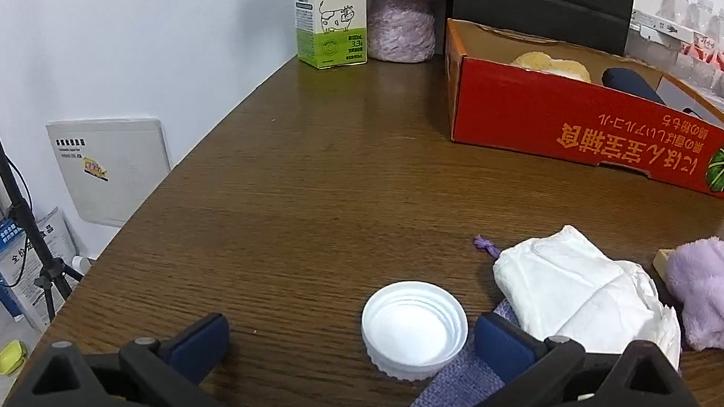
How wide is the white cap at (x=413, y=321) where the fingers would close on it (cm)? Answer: 4.2 cm
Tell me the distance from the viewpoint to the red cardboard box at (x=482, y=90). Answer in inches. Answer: Close to 10.4 in.
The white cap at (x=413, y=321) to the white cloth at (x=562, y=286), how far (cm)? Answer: Around 7.0 cm.
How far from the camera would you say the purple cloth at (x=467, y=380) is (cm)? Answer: Roughly 13.4 cm from the viewpoint.
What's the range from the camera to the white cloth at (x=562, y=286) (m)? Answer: Looks like 0.152 m.
